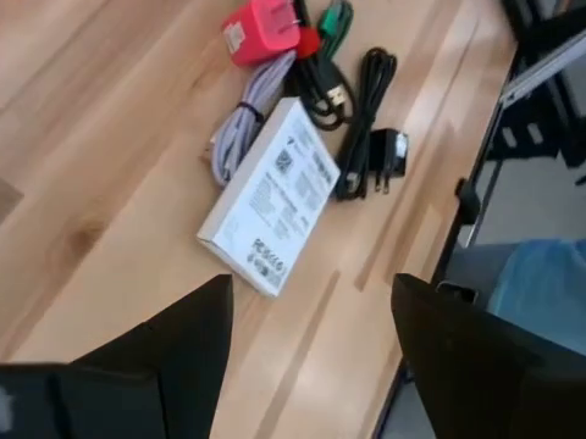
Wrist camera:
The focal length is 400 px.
Nearer to camera: the spot at (504, 309), or the spot at (40, 277)? Format: JSON
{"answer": "spot at (40, 277)"}
Camera-wise, the spot at (414, 420) or the spot at (94, 127), which is closer? Format: JSON
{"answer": "spot at (94, 127)"}
I want to know how far the spot at (216, 42) is from the camera. Use centimetres. Format: JSON
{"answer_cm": 26.9}
From the spot at (216, 42), how far is the spot at (94, 127)? Use centimetres. Format: JSON
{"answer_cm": 10.4}
